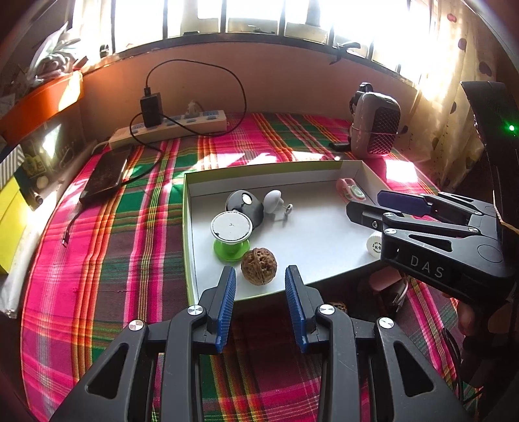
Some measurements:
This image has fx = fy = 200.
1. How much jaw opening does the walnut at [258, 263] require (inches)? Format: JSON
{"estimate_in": 1.1}
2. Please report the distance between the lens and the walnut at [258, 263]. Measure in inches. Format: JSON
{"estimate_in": 5.9}
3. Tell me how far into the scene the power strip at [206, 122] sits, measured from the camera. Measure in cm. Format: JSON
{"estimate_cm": 34.5}
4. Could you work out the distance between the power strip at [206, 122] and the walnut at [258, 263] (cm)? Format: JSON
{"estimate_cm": 31.3}
